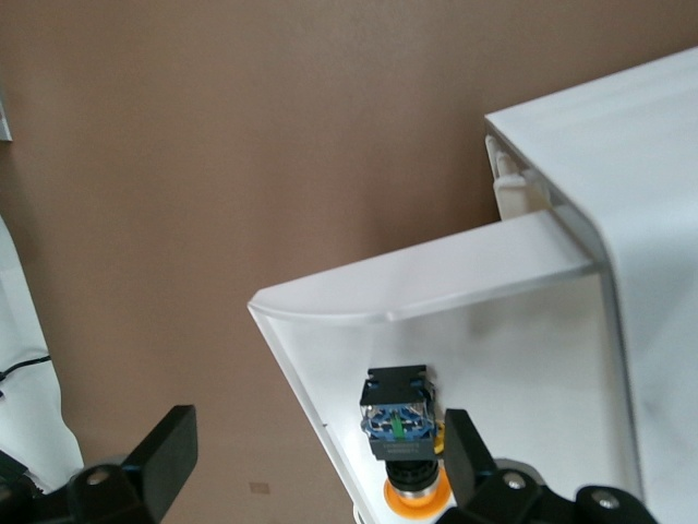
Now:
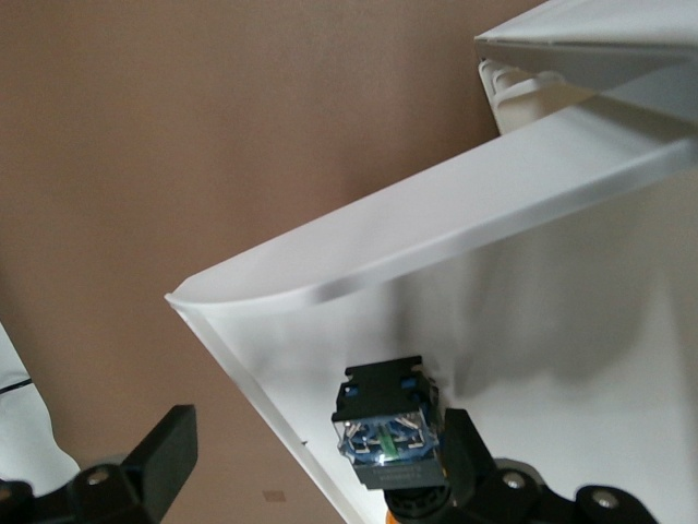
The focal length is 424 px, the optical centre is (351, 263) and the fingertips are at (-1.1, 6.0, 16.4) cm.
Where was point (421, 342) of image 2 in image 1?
[426, 355]
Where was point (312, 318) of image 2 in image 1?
[348, 330]
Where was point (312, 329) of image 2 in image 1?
[346, 338]
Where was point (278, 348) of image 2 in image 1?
[317, 351]
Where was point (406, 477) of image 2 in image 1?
[407, 451]
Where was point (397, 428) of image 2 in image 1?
[405, 413]
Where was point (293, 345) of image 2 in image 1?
[331, 349]
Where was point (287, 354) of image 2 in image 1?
[323, 355]
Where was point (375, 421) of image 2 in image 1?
[390, 407]
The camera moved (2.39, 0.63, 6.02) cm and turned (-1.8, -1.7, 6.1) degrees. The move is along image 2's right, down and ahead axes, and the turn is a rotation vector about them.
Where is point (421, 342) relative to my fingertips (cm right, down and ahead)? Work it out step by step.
Match in image 1: (426, 355)
Lens distortion: small
With the camera's turn undone = (426, 355) rotated by (1.8, 1.7, -6.1) degrees = (447, 333)
Disparity in x = 447 − 421 = 26 px
Pixels from centre = 447 − 351 = 96 px
Depth = (focal length × move right − pixels from centre × move ahead) ÷ disparity = (424 × 2.39 − 96 × 6.02) ÷ 26 = (1013.36 − 577.92) ÷ 26 = 435.44 ÷ 26 = 16.7 cm
Right of the camera = (x − centre x) × depth ÷ focal length = (421 − 351) × 16.7 ÷ 424 = 2.8 cm
Down from the camera = (y − centre y) × depth ÷ focal length = (342 − 263) × 16.7 ÷ 424 = 3.1 cm
Offset = (right, down, depth) − fingertips = (2.8, 3.1, 16.7) − (-1.1, 6.0, 16.4) = (3.9, -2.9, 0.3) cm
Between the fingers? no
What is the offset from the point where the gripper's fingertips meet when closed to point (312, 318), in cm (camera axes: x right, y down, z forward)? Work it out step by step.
Match in image 1: (348, 330)
Lens distortion: small
With the camera's turn undone = (348, 330) rotated by (1.8, 1.7, -6.1) degrees = (367, 316)
Disparity in x = 367 − 312 = 55 px
Pixels from centre = 367 − 351 = 16 px
Depth = (focal length × move right − pixels from centre × move ahead) ÷ disparity = (424 × 2.39 − 16 × 6.02) ÷ 55 = (1013.36 − 96.32) ÷ 55 = 917.04 ÷ 55 = 16.7 cm
Right of the camera = (x − centre x) × depth ÷ focal length = (312 − 351) × 16.7 ÷ 424 = -1.5 cm
Down from the camera = (y − centre y) × depth ÷ focal length = (318 − 263) × 16.7 ÷ 424 = 2.2 cm
Offset = (right, down, depth) − fingertips = (-1.5, 2.2, 16.7) − (-1.1, 6.0, 16.4) = (-0.4, -3.8, 0.3) cm
Between the fingers? no
